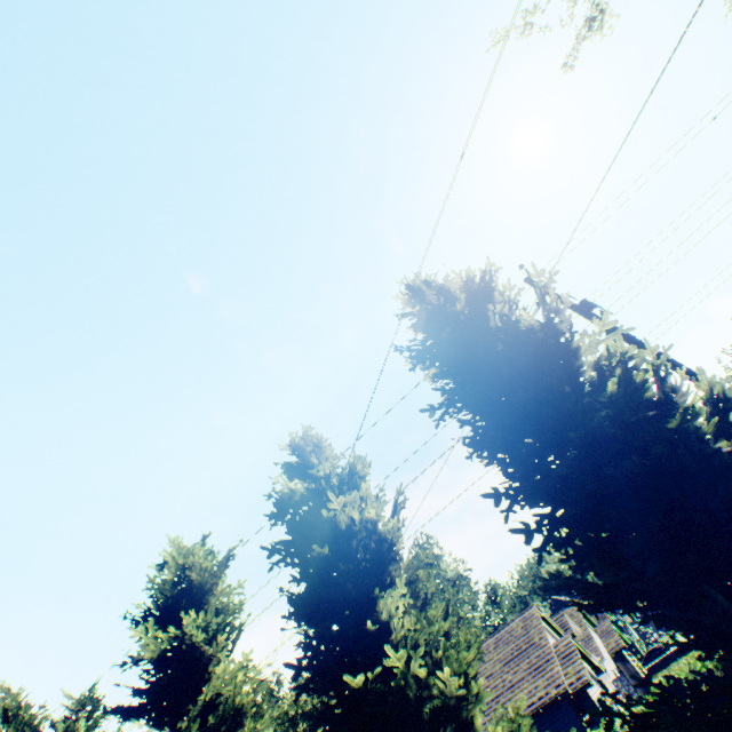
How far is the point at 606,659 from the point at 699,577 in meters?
39.5

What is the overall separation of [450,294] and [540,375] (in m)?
3.23

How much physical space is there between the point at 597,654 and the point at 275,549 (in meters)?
37.1

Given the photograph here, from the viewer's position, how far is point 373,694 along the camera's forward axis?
624 centimetres

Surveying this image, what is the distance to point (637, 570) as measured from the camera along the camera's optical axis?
5.25 metres

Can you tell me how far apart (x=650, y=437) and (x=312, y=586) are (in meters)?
6.47

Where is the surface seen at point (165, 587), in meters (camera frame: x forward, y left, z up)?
(10.40, 5.70, -6.29)

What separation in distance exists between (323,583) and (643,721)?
5.22m

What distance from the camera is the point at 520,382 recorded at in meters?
7.02

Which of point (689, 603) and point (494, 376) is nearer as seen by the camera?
point (689, 603)

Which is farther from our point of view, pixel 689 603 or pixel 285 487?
pixel 285 487

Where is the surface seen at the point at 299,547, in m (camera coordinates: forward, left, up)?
(8.34, 1.52, -4.13)

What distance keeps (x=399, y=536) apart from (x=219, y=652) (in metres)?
6.22

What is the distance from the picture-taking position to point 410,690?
562 centimetres

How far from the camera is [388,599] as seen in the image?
696cm

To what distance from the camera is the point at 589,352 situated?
22.4 feet

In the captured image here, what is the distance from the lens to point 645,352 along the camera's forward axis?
6.00 meters

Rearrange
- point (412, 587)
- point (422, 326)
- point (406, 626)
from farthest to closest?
point (422, 326) > point (412, 587) > point (406, 626)

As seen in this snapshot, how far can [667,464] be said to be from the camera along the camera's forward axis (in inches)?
201

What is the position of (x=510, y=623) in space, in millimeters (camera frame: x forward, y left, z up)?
(26656, -10538, -18784)

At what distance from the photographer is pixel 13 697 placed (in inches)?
558

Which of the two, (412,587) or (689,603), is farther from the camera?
(412,587)

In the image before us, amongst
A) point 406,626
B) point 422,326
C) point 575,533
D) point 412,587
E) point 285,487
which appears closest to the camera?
point 575,533
